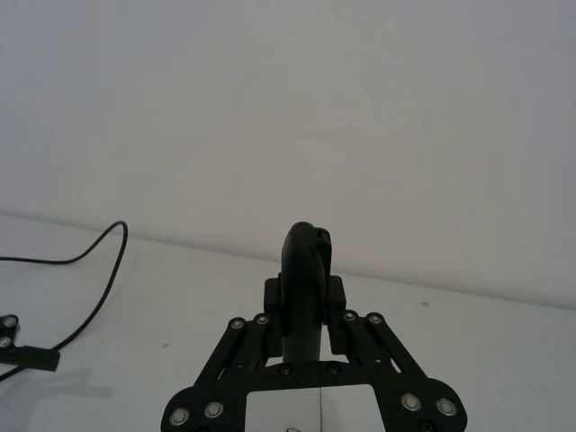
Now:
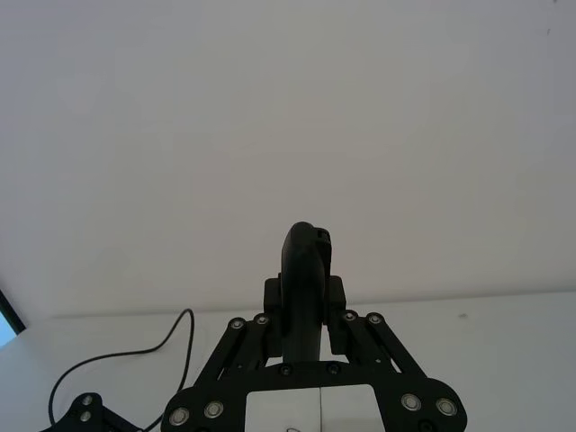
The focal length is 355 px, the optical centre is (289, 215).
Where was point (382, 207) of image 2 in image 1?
[375, 170]
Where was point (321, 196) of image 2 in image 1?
[313, 139]
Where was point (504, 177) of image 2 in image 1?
[508, 174]
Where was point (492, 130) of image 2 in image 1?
[516, 119]
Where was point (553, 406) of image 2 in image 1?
[504, 411]
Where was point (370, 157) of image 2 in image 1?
[381, 109]
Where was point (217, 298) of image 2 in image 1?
[159, 225]
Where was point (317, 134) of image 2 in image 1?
[331, 64]
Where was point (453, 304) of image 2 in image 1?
[415, 291]
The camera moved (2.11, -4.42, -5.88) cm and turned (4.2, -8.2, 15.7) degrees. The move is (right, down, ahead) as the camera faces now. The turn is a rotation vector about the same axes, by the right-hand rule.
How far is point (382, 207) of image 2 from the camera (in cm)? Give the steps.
Match in image 1: (375, 170)
Lens distortion: small
Corrected for the turn = (375, 170) rotated by (-4.2, 8.2, -15.7) degrees = (417, 165)
Shift in y = 165 - 207 = -42 px
Pixels from centre = 165 - 215 = -50 px
Depth = (focal length · move down - pixels from centre · move ahead) / shift = (355 · (-4.42) - (-50) · (-5.88)) / (-42) = (-1569.1 - 294) / (-42) = -1863.1 / (-42) = 44.4 cm
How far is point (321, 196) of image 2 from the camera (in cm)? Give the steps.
Match in image 1: (313, 139)
Lens distortion: small
Corrected for the turn = (313, 139) rotated by (-4.2, 8.2, -15.7) degrees = (345, 154)
Shift in y = 154 - 196 = -42 px
Pixels from centre = 154 - 215 = -61 px
Depth = (focal length · move down - pixels from centre · move ahead) / shift = (355 · (-4.42) - (-61) · (-5.88)) / (-42) = (-1569.1 - 358.68) / (-42) = -1927.78 / (-42) = 45.9 cm
